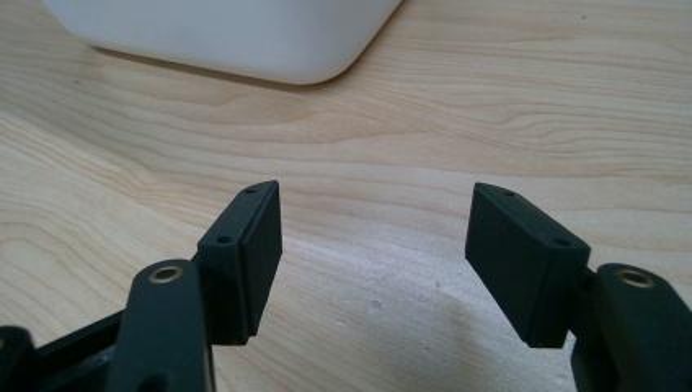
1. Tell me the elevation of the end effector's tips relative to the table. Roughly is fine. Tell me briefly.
The tips are 27mm up.
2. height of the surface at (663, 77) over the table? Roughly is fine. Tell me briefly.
Its height is 0mm.
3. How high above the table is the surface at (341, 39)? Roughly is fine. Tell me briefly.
Its height is 28mm.
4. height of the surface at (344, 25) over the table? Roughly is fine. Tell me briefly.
Its height is 34mm.
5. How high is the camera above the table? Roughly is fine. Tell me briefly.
The camera is at 122mm.
